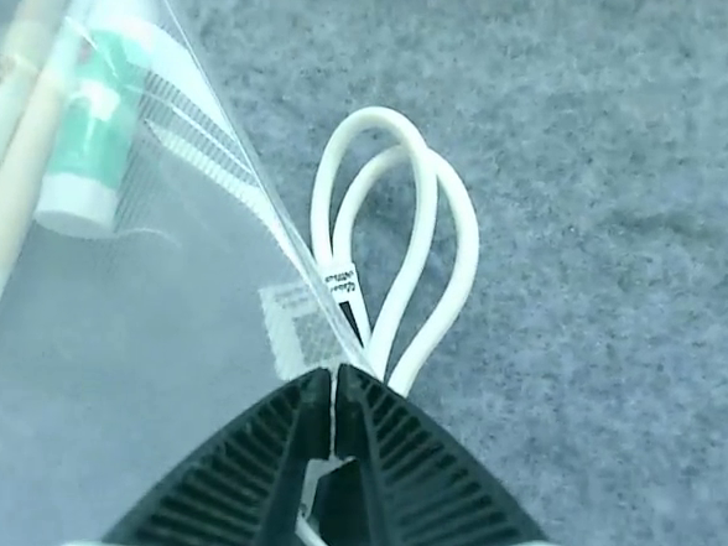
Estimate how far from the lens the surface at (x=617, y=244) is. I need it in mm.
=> 155 mm
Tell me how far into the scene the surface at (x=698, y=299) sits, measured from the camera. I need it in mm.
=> 152 mm
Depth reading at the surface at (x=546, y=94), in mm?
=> 164 mm
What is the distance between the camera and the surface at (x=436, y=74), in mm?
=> 167 mm
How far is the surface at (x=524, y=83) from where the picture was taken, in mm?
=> 165 mm
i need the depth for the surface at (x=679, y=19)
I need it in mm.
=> 172 mm
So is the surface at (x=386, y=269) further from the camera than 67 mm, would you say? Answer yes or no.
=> yes
